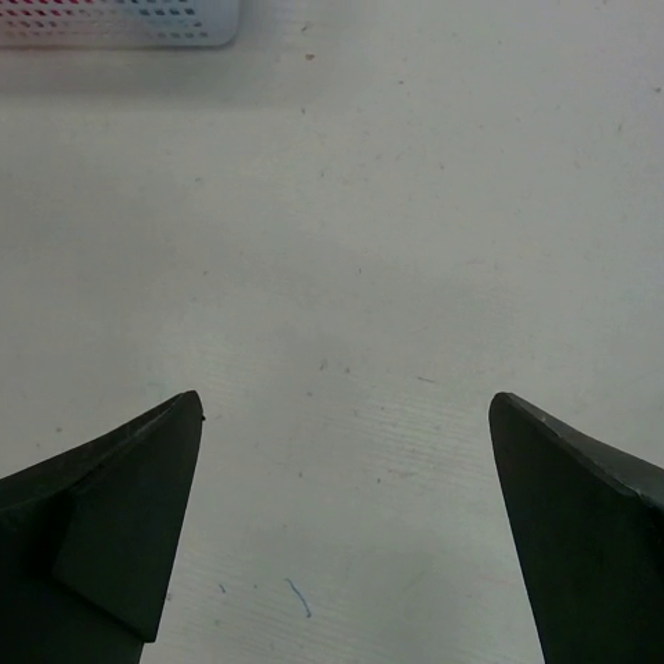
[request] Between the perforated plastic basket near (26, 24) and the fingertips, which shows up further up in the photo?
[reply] the perforated plastic basket near (26, 24)
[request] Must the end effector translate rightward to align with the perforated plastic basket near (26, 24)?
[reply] no
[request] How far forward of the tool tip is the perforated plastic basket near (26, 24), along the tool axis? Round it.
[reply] about 34 cm
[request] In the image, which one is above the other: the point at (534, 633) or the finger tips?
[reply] the finger tips
